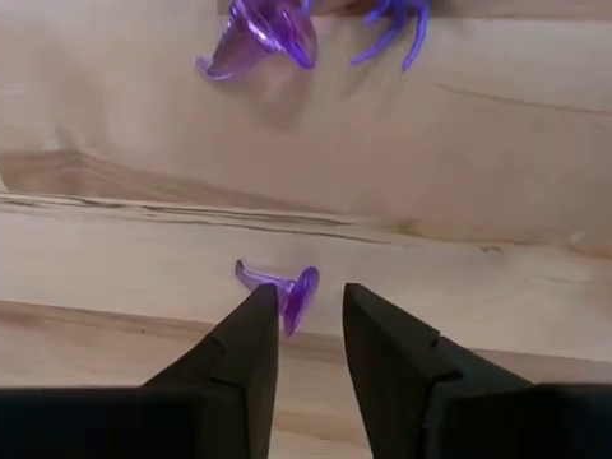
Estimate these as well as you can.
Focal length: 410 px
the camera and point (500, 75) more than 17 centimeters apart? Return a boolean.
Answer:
false
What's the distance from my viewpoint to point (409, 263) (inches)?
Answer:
4.3 inches
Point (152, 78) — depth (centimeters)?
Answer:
8.6 centimeters
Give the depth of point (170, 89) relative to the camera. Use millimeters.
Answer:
87 millimeters
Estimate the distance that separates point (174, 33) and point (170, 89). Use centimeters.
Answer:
1.1 centimeters
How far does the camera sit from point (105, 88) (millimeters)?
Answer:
88 millimeters
